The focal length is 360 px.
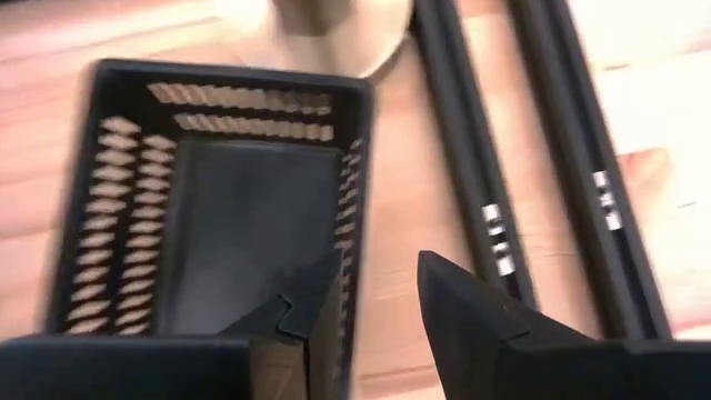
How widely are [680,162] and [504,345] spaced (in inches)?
7.74

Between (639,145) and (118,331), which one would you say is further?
(639,145)

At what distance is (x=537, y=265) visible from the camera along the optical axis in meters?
0.179

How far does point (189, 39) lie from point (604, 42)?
22.9 centimetres

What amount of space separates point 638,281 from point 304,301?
6.70 inches

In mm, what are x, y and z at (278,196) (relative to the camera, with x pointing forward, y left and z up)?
(187, 39, 3)

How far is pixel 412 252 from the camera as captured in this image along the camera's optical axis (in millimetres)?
183

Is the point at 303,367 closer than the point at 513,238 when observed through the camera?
Yes

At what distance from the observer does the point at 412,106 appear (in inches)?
7.56

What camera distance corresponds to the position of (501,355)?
6.2cm

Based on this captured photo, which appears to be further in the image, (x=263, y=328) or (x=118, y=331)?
(x=118, y=331)

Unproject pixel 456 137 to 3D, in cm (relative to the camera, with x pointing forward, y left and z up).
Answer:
(17.2, -4.9, 3.1)

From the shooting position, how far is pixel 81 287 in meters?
0.141

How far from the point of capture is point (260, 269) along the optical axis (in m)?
0.183

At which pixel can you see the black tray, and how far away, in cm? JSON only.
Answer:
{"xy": [211, 200], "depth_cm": 18.7}

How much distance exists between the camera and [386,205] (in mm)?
186

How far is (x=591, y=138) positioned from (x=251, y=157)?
0.556 ft

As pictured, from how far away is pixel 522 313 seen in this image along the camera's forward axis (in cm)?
6.8
